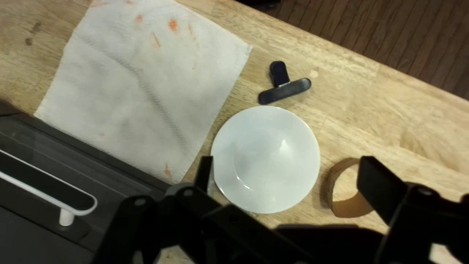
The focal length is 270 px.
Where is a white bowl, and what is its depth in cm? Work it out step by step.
Position in the image: (264, 147)
Opposite edges: (259, 106), (272, 212)
Size in the image = √((272 − 259)² + (212 − 106)²) = 107 px
True size ≈ 17.0 cm
Depth = focal length × true size / size in the image = 270 × 17.0 / 107 = 42.9 cm
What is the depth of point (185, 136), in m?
0.446
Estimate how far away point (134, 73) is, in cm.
44.9
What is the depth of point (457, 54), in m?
1.314
